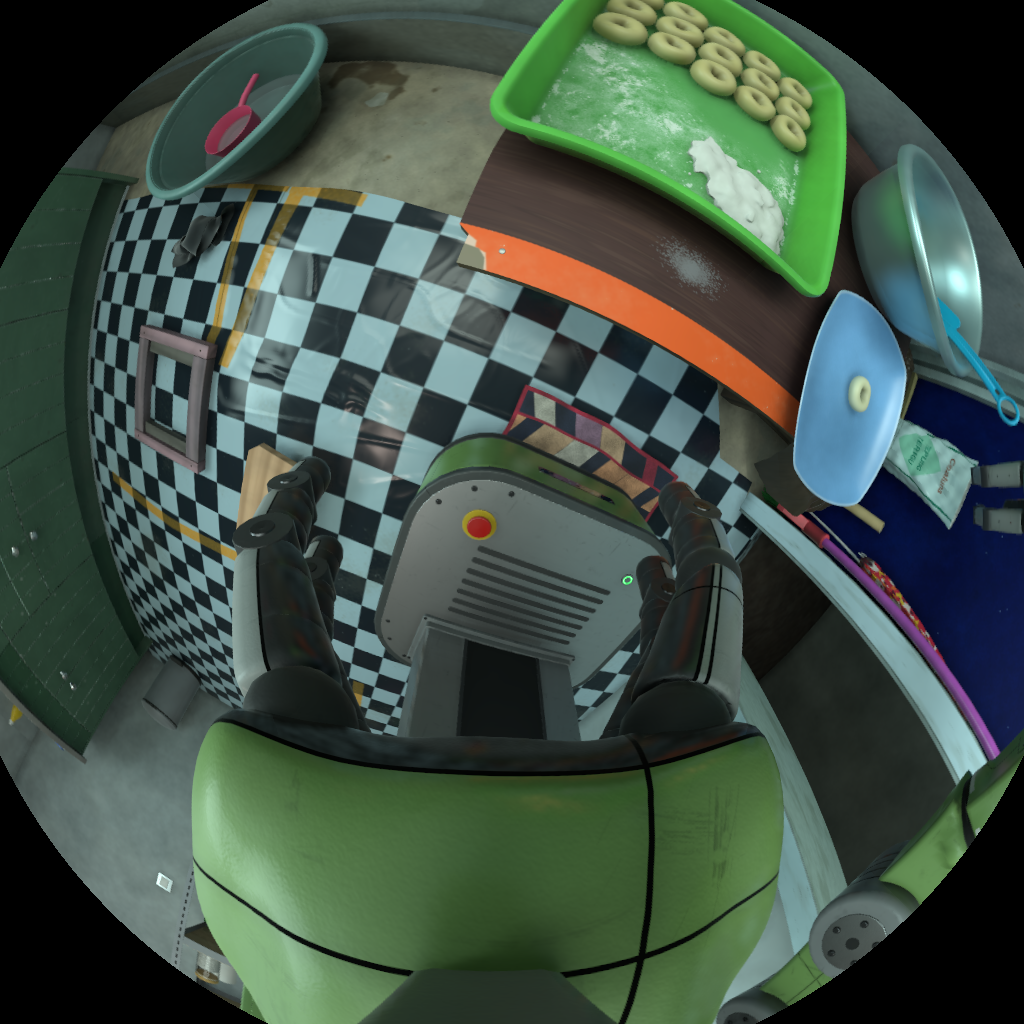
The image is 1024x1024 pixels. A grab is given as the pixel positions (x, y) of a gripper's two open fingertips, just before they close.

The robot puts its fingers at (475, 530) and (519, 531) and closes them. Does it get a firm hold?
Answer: No

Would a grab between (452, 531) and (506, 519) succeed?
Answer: Yes

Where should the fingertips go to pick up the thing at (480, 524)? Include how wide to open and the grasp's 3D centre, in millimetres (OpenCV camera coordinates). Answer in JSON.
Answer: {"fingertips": [[459, 525], [500, 526]], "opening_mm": 56, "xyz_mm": [-44, 20, 466]}

